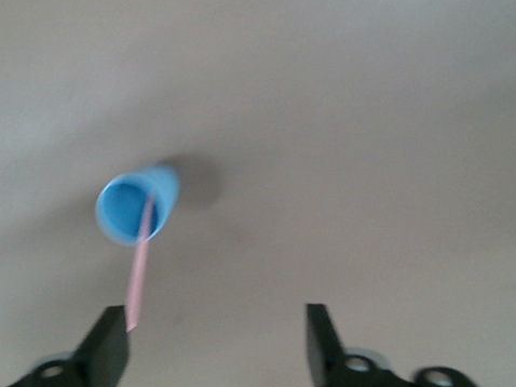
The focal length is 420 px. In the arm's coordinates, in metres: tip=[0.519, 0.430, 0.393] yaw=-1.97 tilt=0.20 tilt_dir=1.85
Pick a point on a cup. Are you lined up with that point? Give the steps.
Cup: at (136, 205)
Spot straight below the gripper: (279, 142)
Error right in the image ≈ -0.183 m
Error up in the image ≈ -0.079 m
Image right, in the arm's axes = (cos(yaw), sin(yaw)) = (cos(-1.97), sin(-1.97)) = (-0.389, -0.921)
Image up, in the arm's axes = (-sin(yaw), cos(yaw)) = (0.921, -0.389)
Move = error right × image right + error up × image up = -0.183 × (-0.389, -0.921) + (-0.079) × (0.921, -0.389) = (-0.002, 0.199) m
New position = tip + move = (0.519, 0.430) + (-0.002, 0.199) = (0.517, 0.629) m
Distance to move = √((-0.002)² + 0.199²) = 0.199 m
Lined up (within 0.02 m)? 0.199 ≥ 0.02, so no
